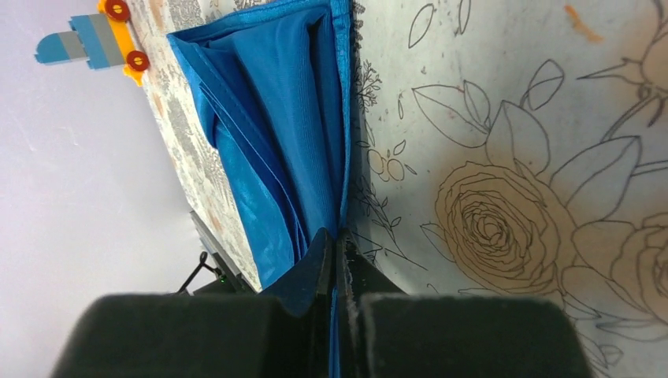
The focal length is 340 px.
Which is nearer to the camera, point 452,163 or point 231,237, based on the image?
point 452,163

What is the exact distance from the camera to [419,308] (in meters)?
0.03

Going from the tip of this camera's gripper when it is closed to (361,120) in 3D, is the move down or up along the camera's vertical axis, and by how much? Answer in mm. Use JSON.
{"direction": "up", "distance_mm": 44}

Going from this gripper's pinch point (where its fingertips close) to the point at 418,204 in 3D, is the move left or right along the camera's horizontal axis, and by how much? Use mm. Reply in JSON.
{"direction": "right", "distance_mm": 28}

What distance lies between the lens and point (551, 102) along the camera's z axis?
0.224ft

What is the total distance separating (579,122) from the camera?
65mm

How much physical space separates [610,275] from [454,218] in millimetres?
40

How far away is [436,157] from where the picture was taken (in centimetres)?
10.0

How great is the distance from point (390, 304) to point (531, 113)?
0.199 ft

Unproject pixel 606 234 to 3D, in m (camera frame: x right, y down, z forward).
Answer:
(0.055, 0.008, 0.069)

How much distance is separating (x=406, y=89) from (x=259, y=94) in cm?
7.9

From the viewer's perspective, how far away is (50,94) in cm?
61.1

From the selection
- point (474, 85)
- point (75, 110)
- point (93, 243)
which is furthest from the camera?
point (93, 243)

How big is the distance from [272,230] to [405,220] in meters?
0.10

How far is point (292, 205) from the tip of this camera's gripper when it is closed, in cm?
2.7

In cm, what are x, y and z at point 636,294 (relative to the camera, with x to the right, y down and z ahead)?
(6.1, 2.1, 6.8)

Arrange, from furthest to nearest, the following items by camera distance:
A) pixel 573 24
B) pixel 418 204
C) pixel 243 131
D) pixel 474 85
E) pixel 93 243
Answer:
pixel 93 243
pixel 243 131
pixel 418 204
pixel 474 85
pixel 573 24

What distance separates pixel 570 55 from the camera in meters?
0.06

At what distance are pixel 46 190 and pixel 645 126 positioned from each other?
846mm

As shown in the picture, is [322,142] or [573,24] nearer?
[573,24]

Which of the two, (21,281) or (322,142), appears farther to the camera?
(21,281)

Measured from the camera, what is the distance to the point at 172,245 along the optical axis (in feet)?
2.65

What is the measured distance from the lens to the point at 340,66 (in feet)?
0.39

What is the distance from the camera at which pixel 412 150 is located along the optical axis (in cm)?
10.7

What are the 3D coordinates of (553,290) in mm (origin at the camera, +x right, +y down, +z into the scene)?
(54, 24, 84)

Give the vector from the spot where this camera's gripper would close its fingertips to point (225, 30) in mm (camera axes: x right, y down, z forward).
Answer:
(-55, -99, 19)
